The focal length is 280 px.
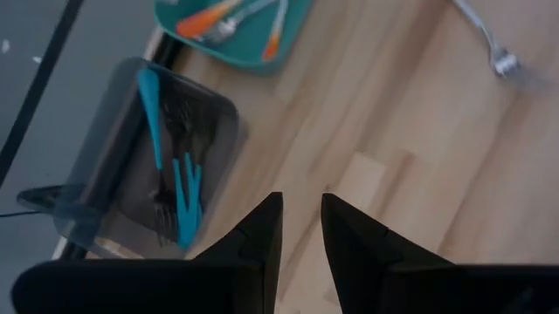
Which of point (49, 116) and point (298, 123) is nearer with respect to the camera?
point (298, 123)

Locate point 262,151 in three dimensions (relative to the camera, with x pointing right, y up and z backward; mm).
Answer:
(-23, 10, -345)

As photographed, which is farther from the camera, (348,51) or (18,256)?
(18,256)

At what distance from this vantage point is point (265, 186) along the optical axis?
1.130 ft

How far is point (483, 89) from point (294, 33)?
9.00 inches

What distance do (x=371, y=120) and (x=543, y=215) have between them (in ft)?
0.718

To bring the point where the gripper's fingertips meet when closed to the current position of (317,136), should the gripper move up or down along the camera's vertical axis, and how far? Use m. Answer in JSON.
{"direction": "up", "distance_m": 0.047}

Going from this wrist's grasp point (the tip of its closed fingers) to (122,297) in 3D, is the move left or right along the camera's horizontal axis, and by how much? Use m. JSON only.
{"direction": "left", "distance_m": 0.030}

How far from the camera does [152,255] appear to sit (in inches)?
13.80

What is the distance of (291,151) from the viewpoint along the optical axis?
34.2 centimetres

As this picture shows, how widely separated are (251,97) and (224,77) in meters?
0.044

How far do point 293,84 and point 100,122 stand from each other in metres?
0.215

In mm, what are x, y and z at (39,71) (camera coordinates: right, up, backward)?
(-1109, 404, -1283)

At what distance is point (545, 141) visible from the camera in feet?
1.038

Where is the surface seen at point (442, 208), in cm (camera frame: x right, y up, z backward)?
(18.7, -5.7, -32.5)

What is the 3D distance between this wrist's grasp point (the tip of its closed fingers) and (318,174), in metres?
0.232

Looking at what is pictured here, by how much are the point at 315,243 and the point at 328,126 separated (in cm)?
14.1

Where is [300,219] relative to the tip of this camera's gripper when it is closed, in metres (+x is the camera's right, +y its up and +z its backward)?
(0.013, -0.053, -0.230)

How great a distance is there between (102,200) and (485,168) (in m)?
0.454

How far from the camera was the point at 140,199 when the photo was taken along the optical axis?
354 millimetres

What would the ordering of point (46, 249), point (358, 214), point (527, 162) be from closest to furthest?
point (358, 214) < point (527, 162) < point (46, 249)

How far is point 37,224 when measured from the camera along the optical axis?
4.159ft

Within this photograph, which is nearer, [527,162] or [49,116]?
[527,162]

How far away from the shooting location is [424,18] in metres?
0.330

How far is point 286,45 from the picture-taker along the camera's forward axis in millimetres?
341

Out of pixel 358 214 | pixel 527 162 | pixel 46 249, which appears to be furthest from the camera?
pixel 46 249

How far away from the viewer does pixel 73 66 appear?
4.161 ft
